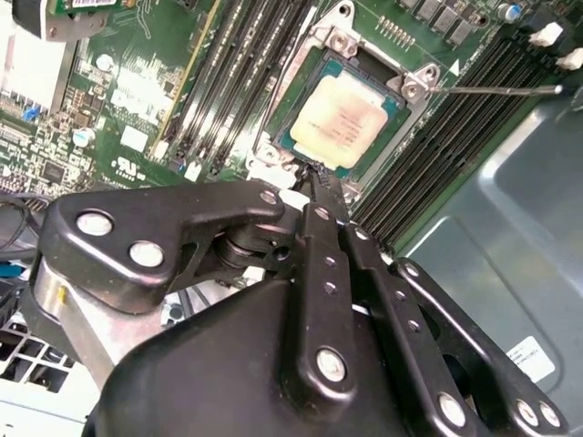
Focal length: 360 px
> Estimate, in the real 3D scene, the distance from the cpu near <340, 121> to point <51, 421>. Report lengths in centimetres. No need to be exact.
around 25 cm
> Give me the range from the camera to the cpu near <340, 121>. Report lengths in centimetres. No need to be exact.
around 19 cm
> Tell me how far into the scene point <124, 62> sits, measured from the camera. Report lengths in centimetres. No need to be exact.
around 19 cm
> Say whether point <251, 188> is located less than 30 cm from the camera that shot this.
yes
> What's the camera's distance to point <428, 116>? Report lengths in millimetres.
around 203 mm
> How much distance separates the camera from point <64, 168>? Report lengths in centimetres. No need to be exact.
around 22 cm
